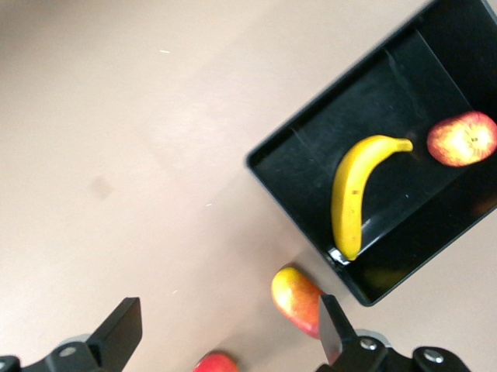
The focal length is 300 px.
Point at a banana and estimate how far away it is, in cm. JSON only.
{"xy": [349, 194], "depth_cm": 41.2}
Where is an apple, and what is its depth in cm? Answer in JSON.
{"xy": [461, 139], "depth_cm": 38.2}
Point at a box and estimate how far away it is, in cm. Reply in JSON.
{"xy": [272, 176], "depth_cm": 44.5}
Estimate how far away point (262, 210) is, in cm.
45.1
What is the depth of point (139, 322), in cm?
14.8
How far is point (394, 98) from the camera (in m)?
0.438
